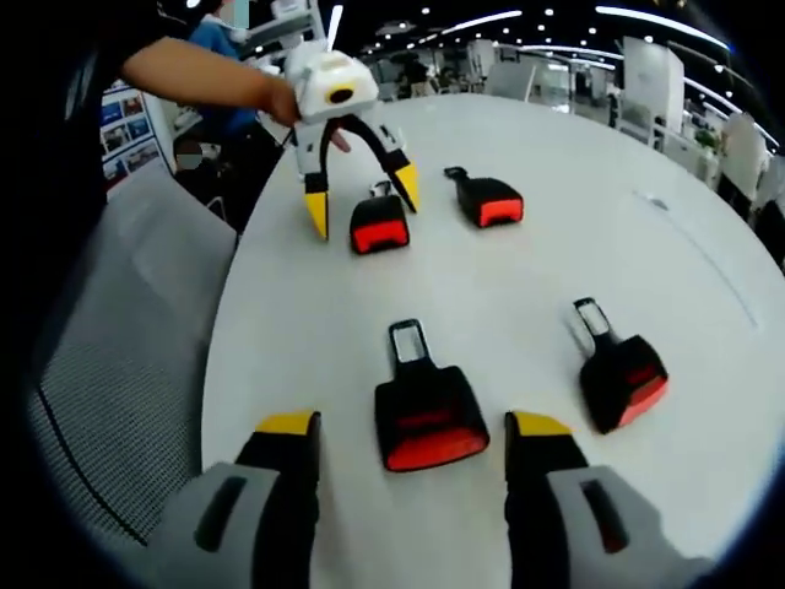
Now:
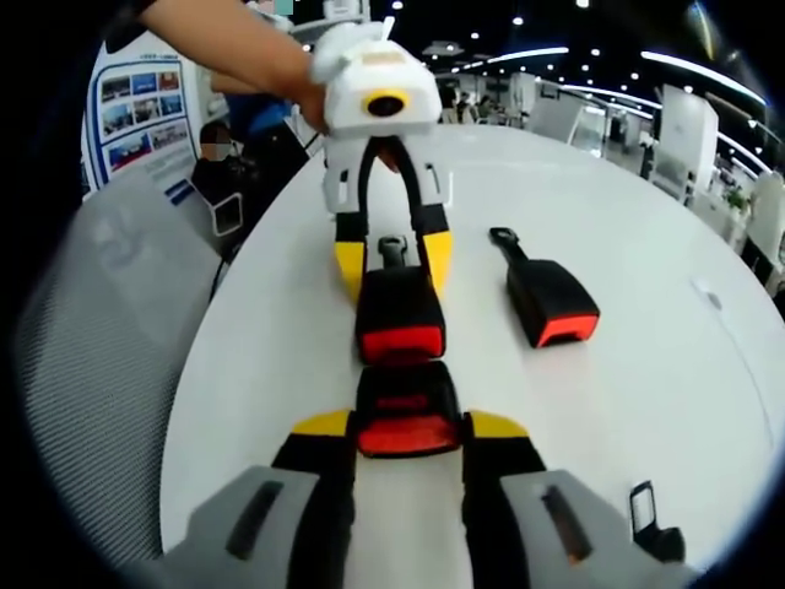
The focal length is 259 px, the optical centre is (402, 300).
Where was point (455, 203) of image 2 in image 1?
[417, 158]
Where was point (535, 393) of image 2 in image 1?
[484, 253]
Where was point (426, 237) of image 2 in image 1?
[396, 172]
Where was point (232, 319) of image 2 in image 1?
[257, 262]
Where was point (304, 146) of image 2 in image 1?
[281, 143]
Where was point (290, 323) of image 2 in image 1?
[305, 249]
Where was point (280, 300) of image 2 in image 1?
[293, 239]
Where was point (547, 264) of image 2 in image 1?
[486, 180]
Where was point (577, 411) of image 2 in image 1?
[518, 261]
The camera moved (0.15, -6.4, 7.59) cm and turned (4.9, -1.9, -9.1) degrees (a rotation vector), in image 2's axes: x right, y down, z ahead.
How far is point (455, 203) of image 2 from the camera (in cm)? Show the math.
In image 1: (417, 158)
Lens distortion: too large to triangulate
Depth by eye: about 32.6 cm
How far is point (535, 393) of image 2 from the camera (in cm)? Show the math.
In image 1: (484, 253)
Lens distortion: too large to triangulate
Depth by eye: about 13.0 cm
